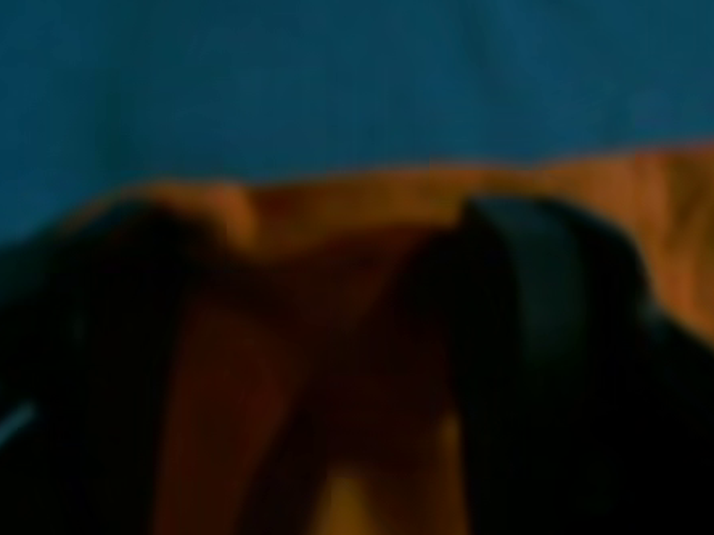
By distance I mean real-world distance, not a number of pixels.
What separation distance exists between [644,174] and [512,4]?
0.032 m

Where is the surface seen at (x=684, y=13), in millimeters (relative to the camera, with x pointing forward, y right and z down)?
(136, 49, -38)

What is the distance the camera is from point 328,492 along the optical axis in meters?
0.117

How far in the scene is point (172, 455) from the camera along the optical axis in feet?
0.366

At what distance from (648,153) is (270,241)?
0.202ft

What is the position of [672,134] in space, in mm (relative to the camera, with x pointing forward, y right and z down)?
(136, 48, -20)

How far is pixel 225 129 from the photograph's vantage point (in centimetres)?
11.8

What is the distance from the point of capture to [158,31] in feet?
0.381

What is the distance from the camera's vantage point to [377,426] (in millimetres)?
117

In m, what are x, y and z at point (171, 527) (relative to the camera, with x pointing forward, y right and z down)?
(0.114, -0.025, 0.035)

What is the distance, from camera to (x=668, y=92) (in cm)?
13.6

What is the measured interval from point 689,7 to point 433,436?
0.250 ft

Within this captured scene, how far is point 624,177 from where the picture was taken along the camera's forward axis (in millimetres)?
133

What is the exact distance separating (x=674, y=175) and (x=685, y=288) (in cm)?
1.7

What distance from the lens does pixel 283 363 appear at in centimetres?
11.4

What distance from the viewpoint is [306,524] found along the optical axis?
11.7 cm

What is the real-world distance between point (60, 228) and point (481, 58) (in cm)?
6.3

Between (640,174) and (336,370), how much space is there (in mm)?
57
